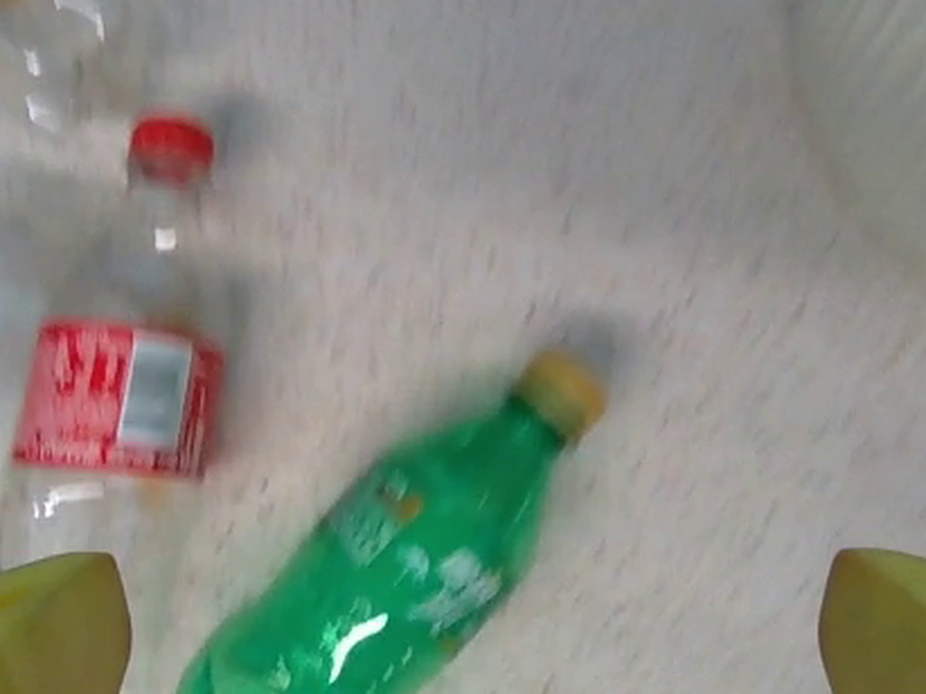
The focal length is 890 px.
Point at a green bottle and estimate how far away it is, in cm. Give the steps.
Location: (388, 598)
Edges: (332, 504), (473, 635)
Size in the image = sqrt((473 - 332)^2 + (635 - 504)^2) = 192 px
Physical size: about 5.8 cm
Distance from the camera = focal length * physical size / size in the image = 890 * 5.8 / 192 = 26.9 cm
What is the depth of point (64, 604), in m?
0.080
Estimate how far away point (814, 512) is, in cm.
31.2
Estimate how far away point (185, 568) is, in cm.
31.6
